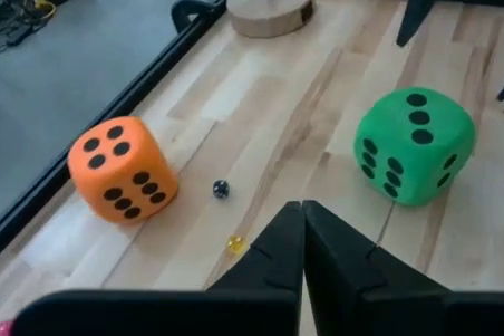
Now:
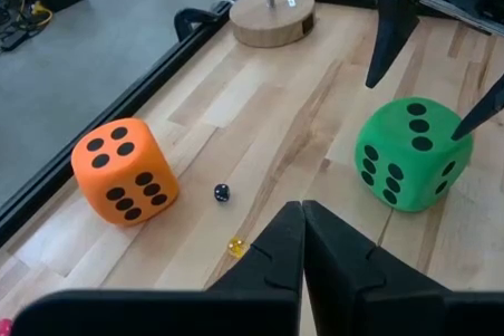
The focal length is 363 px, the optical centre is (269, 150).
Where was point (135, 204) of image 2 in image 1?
[134, 204]
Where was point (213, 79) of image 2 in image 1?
[211, 72]
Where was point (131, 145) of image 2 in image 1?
[126, 145]
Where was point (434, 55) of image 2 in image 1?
[437, 40]
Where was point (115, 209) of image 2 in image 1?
[114, 208]
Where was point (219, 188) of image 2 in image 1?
[217, 184]
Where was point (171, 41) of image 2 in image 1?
[170, 34]
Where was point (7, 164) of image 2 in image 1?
[17, 159]
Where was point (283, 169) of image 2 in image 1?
[283, 163]
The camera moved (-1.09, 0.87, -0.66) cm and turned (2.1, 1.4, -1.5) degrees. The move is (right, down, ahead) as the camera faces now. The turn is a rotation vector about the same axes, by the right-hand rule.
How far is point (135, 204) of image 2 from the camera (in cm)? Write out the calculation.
Match in image 1: (134, 204)
Lens distortion: small
With the camera's turn undone = (134, 204) rotated by (-2.1, -1.4, 1.5) degrees = (121, 215)
Parallax in x = 121 - 135 = -14 px
Pixels from centre = 121 - 269 = -148 px
Depth = (focal length · move right - pixels from centre · move ahead) / parallax = (363 · (-1.09) - (-148) · (-0.66)) / (-14) = (-395.67 - 97.68) / (-14) = -493.35 / (-14) = 35.2 cm
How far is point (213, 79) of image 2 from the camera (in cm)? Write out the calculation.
Match in image 1: (211, 72)
Lens distortion: small
With the camera's turn undone = (211, 72) rotated by (-2.1, -1.4, 1.5) degrees = (204, 84)
Parallax in x = 204 - 213 = -9 px, too small to triangulate
Depth ≈ 53.0 cm
